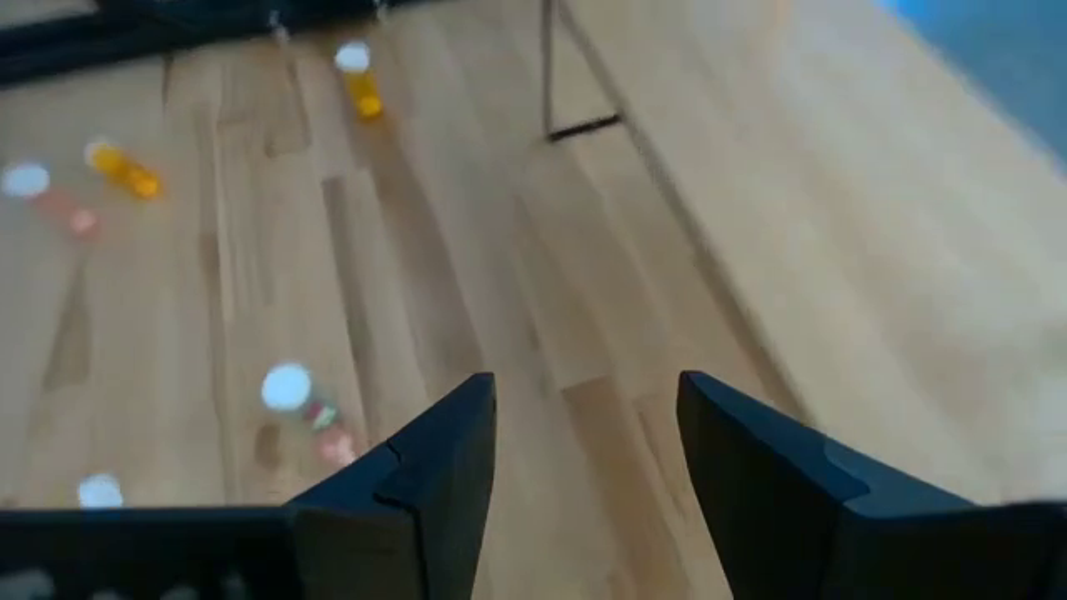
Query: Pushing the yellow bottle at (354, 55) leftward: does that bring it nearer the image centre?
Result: no
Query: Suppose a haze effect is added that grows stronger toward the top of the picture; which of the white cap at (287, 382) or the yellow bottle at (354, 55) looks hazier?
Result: the yellow bottle
